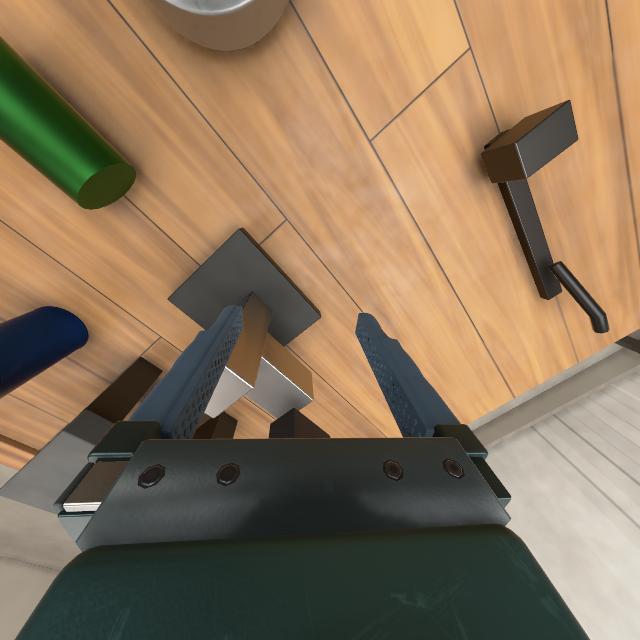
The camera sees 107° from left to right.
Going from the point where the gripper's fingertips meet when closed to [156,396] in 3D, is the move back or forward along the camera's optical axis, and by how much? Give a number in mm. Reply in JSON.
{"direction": "back", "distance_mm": 88}

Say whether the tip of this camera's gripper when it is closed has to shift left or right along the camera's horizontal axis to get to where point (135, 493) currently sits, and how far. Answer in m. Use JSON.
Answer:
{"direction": "left", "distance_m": 0.022}

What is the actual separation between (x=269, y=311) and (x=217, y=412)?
0.497ft

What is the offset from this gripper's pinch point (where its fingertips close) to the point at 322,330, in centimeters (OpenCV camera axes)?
(1.7, 1.7, 20.8)

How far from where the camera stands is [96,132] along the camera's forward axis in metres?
0.226

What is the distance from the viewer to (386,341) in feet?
0.430

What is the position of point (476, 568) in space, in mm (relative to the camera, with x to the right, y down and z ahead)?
(26, 42, 39)

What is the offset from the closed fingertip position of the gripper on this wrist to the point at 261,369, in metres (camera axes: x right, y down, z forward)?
(-0.046, 0.050, 0.068)

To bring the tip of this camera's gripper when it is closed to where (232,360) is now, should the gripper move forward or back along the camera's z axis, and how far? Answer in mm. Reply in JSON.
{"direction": "forward", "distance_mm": 20}

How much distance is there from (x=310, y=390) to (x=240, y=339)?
0.335ft

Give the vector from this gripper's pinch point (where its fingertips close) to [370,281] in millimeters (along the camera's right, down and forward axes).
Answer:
(88, -57, 180)

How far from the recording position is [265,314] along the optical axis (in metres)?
0.300

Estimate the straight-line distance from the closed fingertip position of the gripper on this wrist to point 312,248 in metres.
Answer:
0.181

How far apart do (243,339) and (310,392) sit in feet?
0.323

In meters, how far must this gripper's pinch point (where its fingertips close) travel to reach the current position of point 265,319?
0.134

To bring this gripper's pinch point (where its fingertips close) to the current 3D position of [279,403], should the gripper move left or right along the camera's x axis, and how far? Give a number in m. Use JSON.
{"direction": "left", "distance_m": 0.031}

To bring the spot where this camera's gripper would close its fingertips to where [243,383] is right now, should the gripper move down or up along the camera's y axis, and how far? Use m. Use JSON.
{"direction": "down", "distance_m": 0.050}

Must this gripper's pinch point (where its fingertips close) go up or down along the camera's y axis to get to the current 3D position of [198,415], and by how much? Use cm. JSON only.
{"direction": "down", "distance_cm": 3.7}

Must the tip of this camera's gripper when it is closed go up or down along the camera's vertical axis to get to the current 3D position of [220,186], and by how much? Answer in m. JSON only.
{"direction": "up", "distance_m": 0.160}

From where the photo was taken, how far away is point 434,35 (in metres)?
0.239
